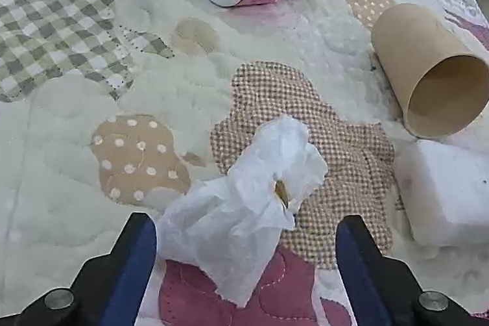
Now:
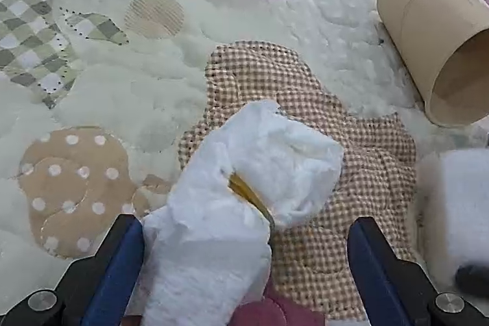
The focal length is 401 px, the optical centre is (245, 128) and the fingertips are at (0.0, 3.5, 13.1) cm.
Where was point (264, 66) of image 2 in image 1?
[277, 81]
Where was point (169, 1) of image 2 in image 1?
[206, 27]
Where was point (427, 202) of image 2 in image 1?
[402, 192]
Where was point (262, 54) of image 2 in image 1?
[276, 72]
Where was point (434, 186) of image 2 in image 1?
[407, 178]
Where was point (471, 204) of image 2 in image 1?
[433, 190]
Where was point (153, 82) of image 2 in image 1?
[192, 87]
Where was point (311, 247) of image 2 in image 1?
[306, 215]
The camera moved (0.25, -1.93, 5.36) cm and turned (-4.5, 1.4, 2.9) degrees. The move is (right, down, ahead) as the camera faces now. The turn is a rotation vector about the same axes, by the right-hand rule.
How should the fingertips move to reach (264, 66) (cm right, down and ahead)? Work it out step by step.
Match in image 1: (277, 81)
Lens distortion: small
With the camera's turn undone = (277, 81) rotated by (4.5, -1.4, -2.9) degrees = (264, 47)
Disparity in y = 47 - 66 = -19 px
Pixels from centre = 47 - 128 = -81 px
Depth = (focal length * move down - pixels from centre * move ahead) / disparity = (401 * (-1.93) - (-81) * 5.36) / (-19) = (-773.93 - (-434.16)) / (-19) = -339.77 / (-19) = 17.9 cm
Right of the camera = (x - centre x) * depth / focal length = (264 - 245) * 17.9 / 401 = 0.8 cm
Down from the camera = (y - centre y) * depth / focal length = (66 - 128) * 17.9 / 401 = -2.8 cm
From the fingertips = (right, down, depth) - fingertips = (0.8, -2.8, 17.9) - (0.0, 3.5, 13.1) = (0.8, -6.3, 4.8) cm
If I closed now, would that point be between the fingertips? no
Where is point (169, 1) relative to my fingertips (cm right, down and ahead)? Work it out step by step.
Match in image 1: (206, 27)
Lens distortion: too large to triangulate
Depth by eye: about 18.4 cm
Right of the camera: about -3.7 cm
Down from the camera: about -6.1 cm
From the fingertips = (right, down, depth) - fingertips = (-3.7, -6.1, 18.4) - (0.0, 3.5, 13.1) = (-3.7, -9.6, 5.3) cm
If I closed now, would that point be between the fingertips? no
